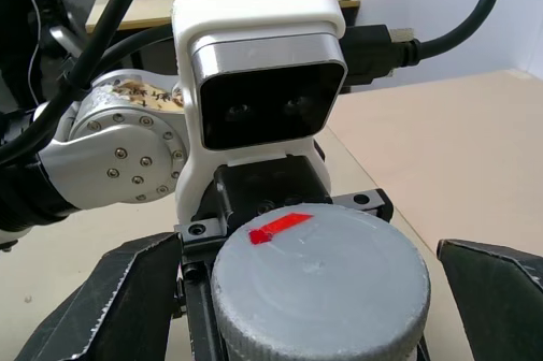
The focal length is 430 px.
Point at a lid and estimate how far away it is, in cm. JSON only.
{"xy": [317, 283], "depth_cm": 8.4}
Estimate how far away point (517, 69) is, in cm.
72.6
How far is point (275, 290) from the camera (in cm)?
8.3
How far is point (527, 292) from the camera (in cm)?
7.1
